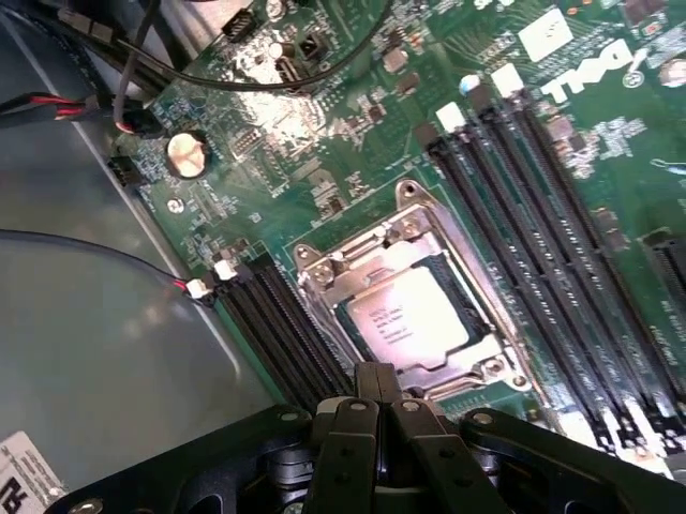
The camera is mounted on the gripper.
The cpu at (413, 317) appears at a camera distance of 0.180 metres.
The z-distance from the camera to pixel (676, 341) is 0.158 metres.
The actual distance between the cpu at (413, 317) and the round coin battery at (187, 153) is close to 0.126 metres.
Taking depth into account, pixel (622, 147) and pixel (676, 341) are 0.077 metres apart.
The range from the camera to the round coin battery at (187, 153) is 0.193 metres.
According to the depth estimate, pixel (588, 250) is 0.155 metres from the camera.
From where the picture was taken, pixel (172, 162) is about 0.197 metres away.
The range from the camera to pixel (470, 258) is 0.170 metres.
